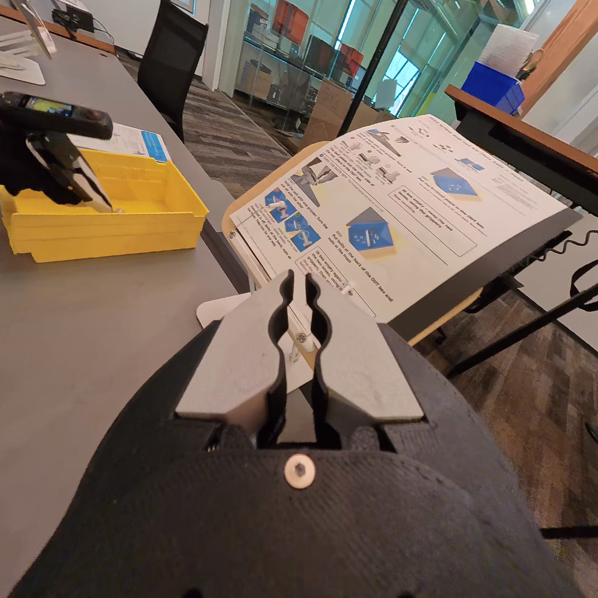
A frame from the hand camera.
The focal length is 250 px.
Give the range difference of point x=555, y=124 relative to point x=509, y=340. (Unit: millimetres) Just the number. Answer: 1047
What's the camera depth reading for point x=249, y=433? (Unit: millimetres) Just the number. Answer: 71
Distance of point x=249, y=433 relative to point x=509, y=340? (Unit: millimetres) Just the number. Answer: 1951
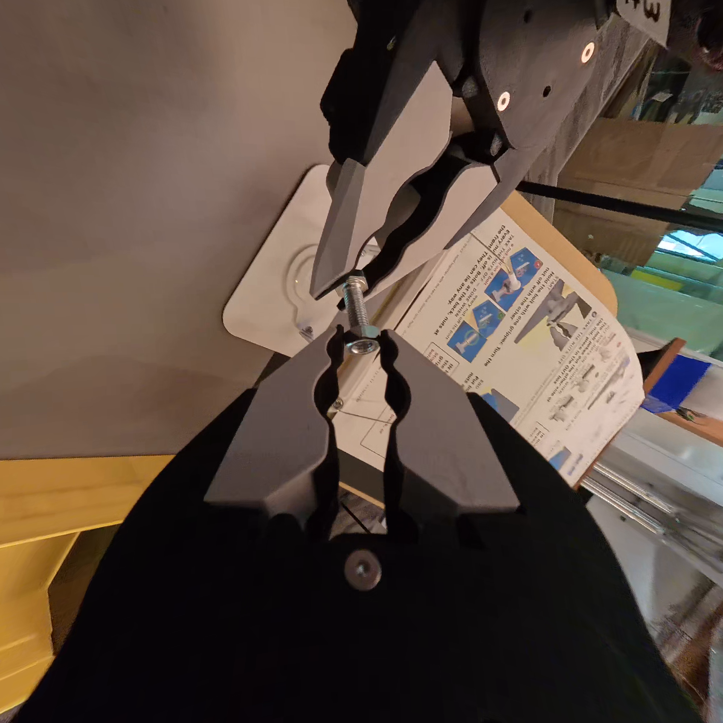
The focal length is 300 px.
Give the range difference of point x=655, y=353 relative to point x=179, y=268. (Unit: millimetres) Just the number. Answer: 1002
What's the camera depth reading for point x=220, y=336? (Unit: millimetres) Just the number. Answer: 362
Distance of point x=220, y=336 relative to point x=655, y=353? (Unit: millimetres) Just the number. Answer: 1703
